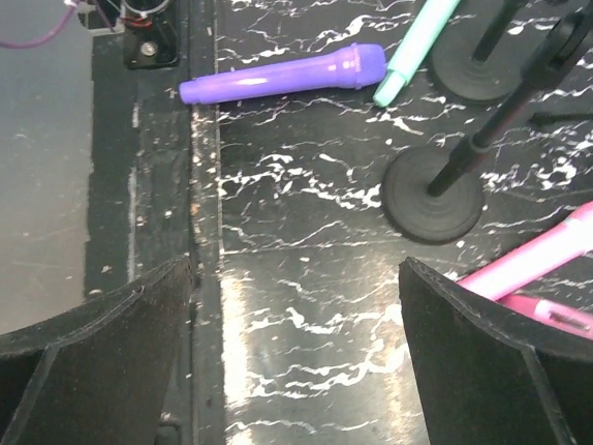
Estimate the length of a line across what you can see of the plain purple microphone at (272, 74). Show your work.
Actual size ≈ 23.1 cm
Endpoints: (181, 84), (385, 63)
Apparent size = sqrt((385 - 181)^2 + (84 - 63)^2) = 205 px
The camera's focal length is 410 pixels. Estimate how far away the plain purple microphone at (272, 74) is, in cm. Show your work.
Depth = focal length * actual size / apparent size = 410 * 23.1 / 205 = 46.2 cm
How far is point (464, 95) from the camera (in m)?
0.45
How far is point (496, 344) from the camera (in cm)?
7.5
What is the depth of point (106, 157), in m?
0.48
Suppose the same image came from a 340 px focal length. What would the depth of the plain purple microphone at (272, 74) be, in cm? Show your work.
Depth = focal length * actual size / apparent size = 340 * 23.1 / 205 = 38.3 cm
